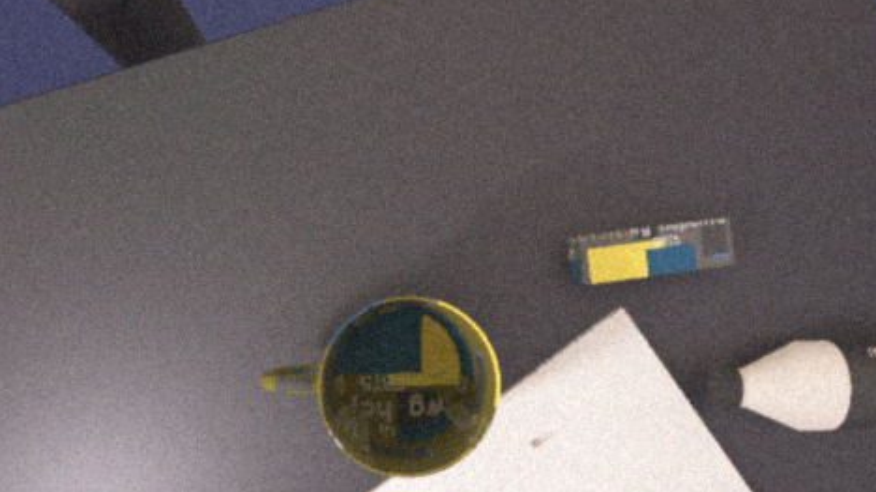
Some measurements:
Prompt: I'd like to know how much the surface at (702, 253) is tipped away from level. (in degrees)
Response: 0 deg

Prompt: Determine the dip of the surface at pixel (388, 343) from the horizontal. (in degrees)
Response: 0 deg

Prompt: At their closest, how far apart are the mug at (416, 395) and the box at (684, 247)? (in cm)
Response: 8.7 centimeters

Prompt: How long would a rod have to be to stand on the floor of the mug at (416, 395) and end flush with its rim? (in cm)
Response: 12.1 centimeters

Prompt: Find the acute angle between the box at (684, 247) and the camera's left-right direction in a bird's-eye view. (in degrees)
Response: 7 deg

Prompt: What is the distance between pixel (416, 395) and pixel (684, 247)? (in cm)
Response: 20.5 centimeters

